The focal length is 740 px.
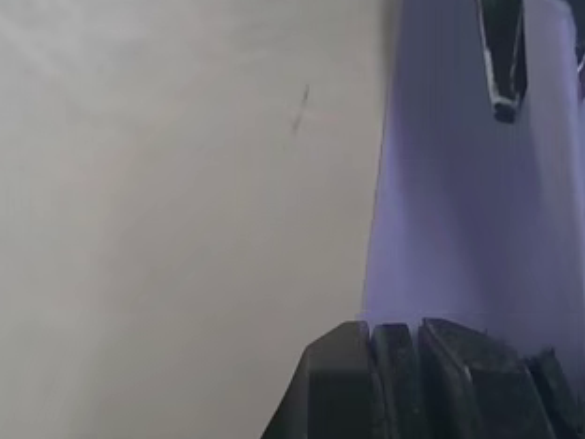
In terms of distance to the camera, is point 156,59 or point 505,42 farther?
point 156,59

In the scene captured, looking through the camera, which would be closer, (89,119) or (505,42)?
(505,42)

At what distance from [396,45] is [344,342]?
0.067 metres

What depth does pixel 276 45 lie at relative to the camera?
0.447 feet

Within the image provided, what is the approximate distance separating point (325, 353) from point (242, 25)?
81mm

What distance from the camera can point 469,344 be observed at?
75 millimetres

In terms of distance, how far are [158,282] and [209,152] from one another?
0.025 metres

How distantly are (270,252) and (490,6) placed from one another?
0.151ft

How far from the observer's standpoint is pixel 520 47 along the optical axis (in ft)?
0.301

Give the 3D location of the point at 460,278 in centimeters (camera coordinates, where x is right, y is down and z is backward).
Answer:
(2.4, 0.8, -10.4)

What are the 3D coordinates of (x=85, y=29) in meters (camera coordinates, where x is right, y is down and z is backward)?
(-0.039, -0.036, -0.146)

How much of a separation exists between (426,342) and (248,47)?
0.076 metres

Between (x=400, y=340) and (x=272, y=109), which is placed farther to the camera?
(x=272, y=109)

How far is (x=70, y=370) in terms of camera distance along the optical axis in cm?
10.7

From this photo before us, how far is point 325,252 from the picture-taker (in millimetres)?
110

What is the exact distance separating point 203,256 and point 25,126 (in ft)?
0.149

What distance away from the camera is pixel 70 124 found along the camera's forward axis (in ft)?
0.440

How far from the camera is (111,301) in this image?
0.113 m

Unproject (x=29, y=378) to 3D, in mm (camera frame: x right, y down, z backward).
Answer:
(-38, 23, -108)

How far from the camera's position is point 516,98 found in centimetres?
9.4

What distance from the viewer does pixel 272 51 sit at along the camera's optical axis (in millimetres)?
136
